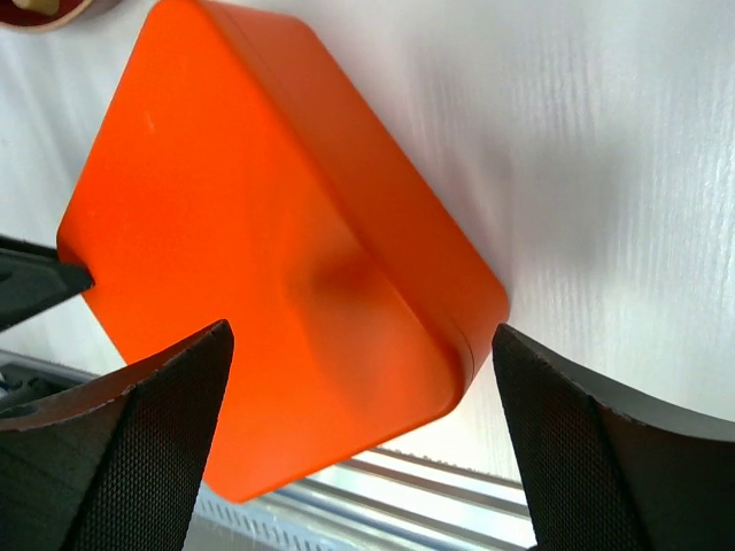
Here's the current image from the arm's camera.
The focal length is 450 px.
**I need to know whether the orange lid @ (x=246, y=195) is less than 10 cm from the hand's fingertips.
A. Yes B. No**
A.

